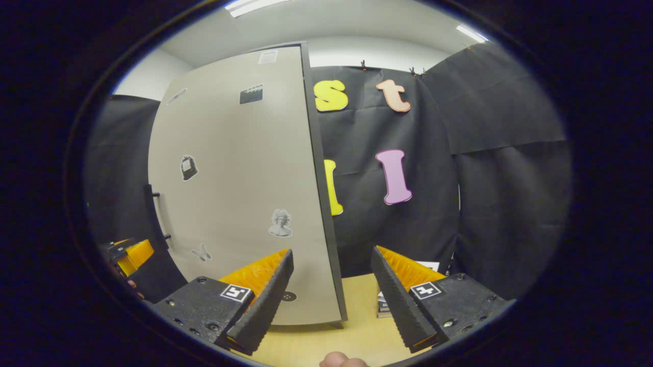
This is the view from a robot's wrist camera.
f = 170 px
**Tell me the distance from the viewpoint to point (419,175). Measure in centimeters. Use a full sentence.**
The z-distance from the camera to point (419,175) is 77 cm.

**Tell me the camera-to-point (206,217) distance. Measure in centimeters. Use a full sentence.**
Point (206,217) has a depth from the camera of 20 cm.

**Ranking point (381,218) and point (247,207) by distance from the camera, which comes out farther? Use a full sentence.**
Between point (381,218) and point (247,207), the object deeper in the scene is point (381,218).

